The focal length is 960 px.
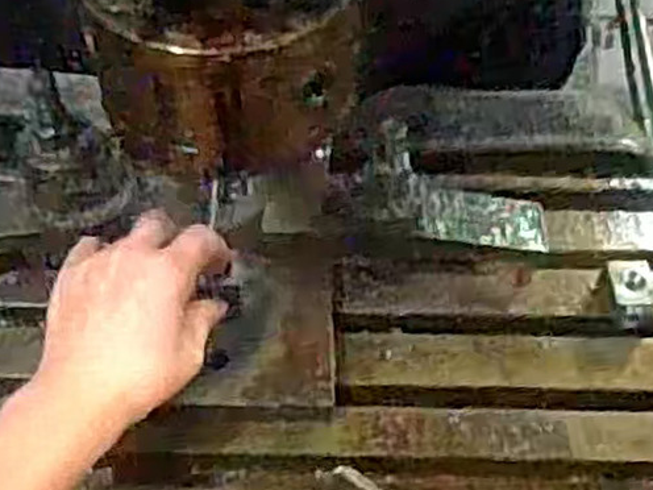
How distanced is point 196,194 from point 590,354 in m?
0.245

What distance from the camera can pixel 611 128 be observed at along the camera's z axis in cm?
64.6

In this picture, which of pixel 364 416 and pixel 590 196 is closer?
pixel 364 416

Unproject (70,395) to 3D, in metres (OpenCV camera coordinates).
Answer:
(-0.114, 0.067, 0.415)

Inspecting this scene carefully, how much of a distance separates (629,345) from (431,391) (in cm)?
12.1

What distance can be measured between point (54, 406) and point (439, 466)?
220 mm

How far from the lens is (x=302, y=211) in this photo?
0.563 metres

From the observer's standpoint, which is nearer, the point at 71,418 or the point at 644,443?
the point at 71,418

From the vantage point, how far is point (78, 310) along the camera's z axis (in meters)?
0.446

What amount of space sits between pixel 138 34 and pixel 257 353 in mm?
191

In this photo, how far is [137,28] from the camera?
1.316 ft

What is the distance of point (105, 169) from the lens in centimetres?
53.4

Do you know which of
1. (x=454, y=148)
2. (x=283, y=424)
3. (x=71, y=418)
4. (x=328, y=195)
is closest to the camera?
(x=71, y=418)

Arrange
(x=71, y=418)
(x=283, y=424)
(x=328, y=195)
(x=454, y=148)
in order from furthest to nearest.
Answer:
(x=454, y=148) → (x=328, y=195) → (x=283, y=424) → (x=71, y=418)

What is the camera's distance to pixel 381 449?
509 mm

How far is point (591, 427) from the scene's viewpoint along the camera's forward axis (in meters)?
0.526

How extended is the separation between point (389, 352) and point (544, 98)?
0.685 feet

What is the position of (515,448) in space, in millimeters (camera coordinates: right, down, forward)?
(103, 111, 515)

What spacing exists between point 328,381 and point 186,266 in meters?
0.109

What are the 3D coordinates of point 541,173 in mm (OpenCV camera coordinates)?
(139, -44, 637)

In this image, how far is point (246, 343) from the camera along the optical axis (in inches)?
20.58

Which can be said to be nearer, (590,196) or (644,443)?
(644,443)

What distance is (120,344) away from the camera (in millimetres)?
436
